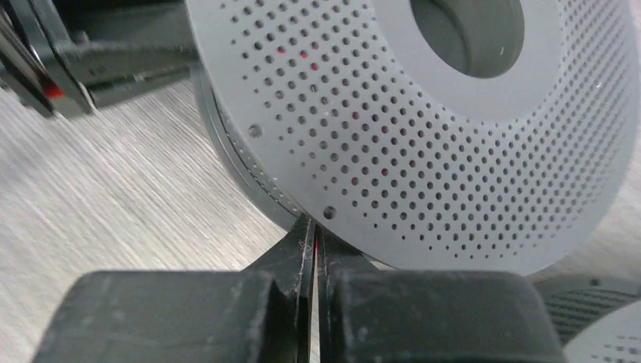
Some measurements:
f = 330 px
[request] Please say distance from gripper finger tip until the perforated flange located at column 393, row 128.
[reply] 6.4 cm
